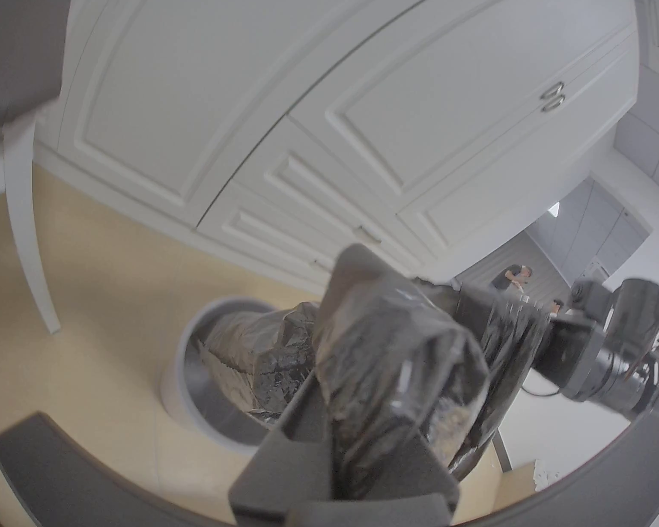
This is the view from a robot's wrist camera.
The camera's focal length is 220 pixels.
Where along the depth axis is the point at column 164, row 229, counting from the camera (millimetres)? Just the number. 504
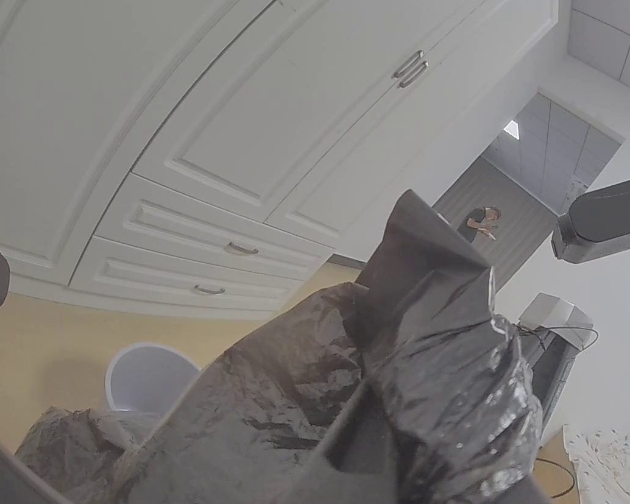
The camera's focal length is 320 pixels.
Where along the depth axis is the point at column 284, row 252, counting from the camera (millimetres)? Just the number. 1094
